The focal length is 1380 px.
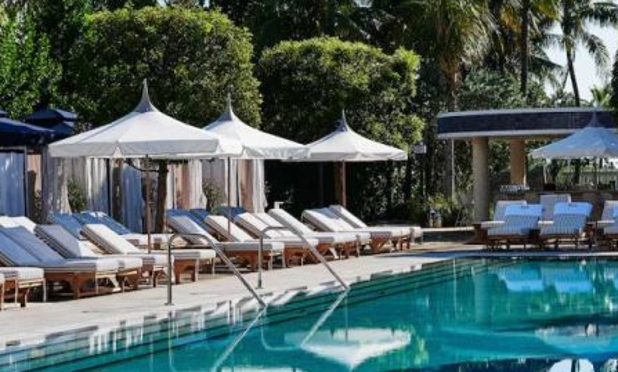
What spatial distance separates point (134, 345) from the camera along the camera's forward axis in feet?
43.8

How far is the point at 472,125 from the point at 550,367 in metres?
24.6

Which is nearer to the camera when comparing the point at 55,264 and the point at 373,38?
the point at 55,264

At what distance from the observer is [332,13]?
1703 inches

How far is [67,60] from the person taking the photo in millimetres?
36482

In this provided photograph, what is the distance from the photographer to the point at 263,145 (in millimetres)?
23273

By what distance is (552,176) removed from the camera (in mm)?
54288

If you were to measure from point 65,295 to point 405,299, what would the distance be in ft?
14.9

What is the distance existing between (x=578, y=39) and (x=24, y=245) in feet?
130

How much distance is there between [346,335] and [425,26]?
26.3 metres

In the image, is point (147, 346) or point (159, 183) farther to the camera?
point (159, 183)

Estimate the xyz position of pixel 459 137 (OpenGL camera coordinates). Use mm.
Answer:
(4014, 1290, -36572)

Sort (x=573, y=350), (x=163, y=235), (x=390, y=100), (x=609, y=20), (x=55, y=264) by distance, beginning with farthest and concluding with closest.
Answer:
(x=609, y=20) > (x=390, y=100) > (x=163, y=235) > (x=55, y=264) > (x=573, y=350)

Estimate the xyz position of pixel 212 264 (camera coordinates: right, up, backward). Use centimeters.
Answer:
(-156, -127, -2225)

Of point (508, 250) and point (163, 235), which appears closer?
point (163, 235)

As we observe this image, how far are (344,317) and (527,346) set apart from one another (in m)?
3.27

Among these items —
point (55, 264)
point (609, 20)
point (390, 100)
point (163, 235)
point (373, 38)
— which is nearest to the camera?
point (55, 264)

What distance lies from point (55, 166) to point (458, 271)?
9.12 metres

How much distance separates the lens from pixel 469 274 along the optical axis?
72.1 feet

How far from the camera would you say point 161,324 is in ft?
48.7

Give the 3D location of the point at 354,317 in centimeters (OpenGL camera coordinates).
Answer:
(53, -152, -1585)

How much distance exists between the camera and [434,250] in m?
27.7

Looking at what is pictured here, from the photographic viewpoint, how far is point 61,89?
118 ft
